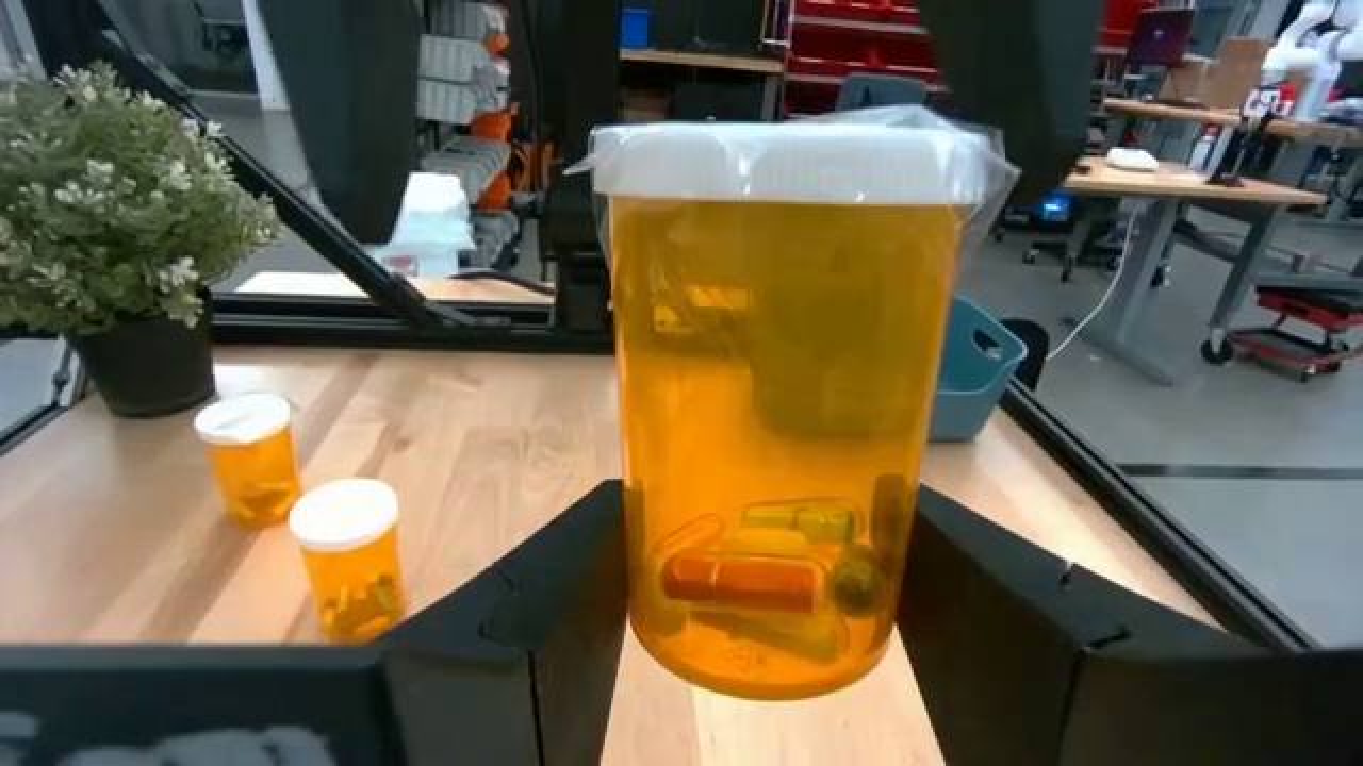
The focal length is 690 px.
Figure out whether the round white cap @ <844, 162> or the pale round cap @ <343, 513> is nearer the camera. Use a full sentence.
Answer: Measured from the camera, the closer of the pale round cap @ <343, 513> and the round white cap @ <844, 162> is the round white cap.
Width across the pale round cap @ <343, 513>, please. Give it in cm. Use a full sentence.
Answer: The estimated width of the pale round cap @ <343, 513> is 4.5 centimeters.
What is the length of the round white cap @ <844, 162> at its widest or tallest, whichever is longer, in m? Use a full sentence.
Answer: The length of the round white cap @ <844, 162> is about 0.042 meters.
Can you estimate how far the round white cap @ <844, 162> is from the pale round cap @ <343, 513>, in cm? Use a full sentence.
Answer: The estimated distance from the round white cap @ <844, 162> to the pale round cap @ <343, 513> is 30.5 centimeters.
